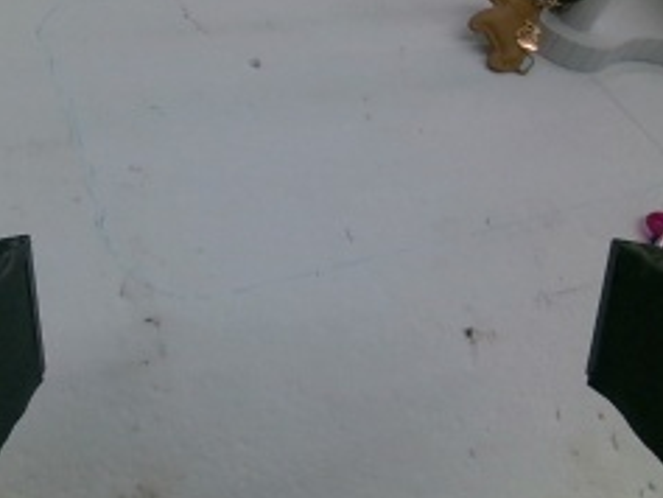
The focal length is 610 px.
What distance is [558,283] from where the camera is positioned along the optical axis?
25.9 cm

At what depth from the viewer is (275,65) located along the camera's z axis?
28.8 cm

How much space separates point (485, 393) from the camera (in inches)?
8.66

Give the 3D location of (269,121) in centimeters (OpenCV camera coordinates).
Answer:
(-2.8, -5.6, 26.5)

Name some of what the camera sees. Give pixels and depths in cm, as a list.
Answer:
- white table cover (222, 177): 24.0 cm
- brown charm (504, 23): 33.8 cm

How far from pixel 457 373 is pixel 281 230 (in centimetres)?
8.2

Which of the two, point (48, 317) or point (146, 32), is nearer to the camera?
point (48, 317)

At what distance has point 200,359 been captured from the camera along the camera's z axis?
0.640 feet

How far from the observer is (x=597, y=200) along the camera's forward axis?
0.974 feet

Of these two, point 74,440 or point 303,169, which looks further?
point 303,169

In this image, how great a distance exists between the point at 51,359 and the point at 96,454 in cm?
3.3

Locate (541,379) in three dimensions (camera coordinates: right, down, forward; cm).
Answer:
(7.4, 4.7, 23.0)

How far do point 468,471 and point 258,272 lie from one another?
3.75 inches

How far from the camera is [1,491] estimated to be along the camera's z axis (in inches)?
6.16

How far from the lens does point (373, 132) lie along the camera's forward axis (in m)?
0.280

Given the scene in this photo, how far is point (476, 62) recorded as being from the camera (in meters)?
0.335

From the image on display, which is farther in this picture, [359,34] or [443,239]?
[359,34]

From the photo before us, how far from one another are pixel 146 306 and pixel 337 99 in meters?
0.141
